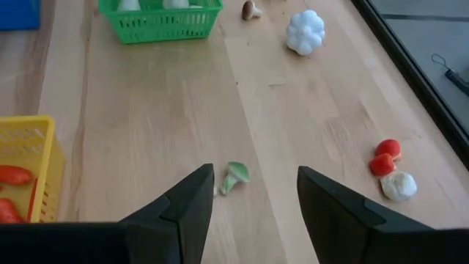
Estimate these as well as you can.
Question: From the camera's view, which side of the whitish bulb at [398, 182] should you push, left or right, to slide it toward the brown mushroom at [251, 12]?
(1) left (2) right
Answer: 2

Question: If a robot told to pick up whichever of the brown mushroom at [251, 12] or the whitish bulb at [398, 182] is on the right grabbed the wrong one, which did it grab?
(1) the whitish bulb (2) the brown mushroom
Answer: 2

Question: If the camera wanted to lean toward the green basket at [155, 24], which way would it lean, left or right?
(1) left (2) right
Answer: 1

